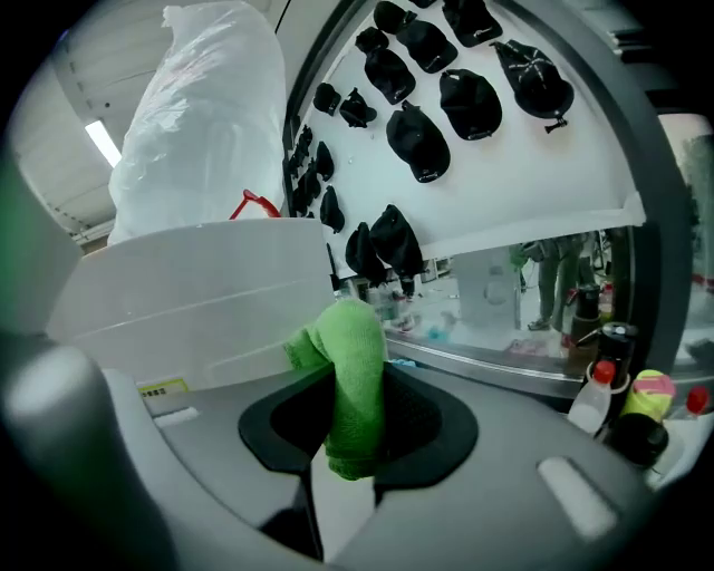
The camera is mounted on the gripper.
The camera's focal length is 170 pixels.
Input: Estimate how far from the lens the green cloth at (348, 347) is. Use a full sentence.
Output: The camera depth at the green cloth at (348, 347) is 9.2 cm.
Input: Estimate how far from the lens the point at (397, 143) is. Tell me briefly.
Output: The camera depth at the point at (397, 143) is 37.9 cm.
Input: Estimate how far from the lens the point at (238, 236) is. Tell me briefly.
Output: The camera depth at the point at (238, 236) is 9.7 cm.
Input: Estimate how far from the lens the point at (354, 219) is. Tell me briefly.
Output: The camera depth at the point at (354, 219) is 77.7 cm.
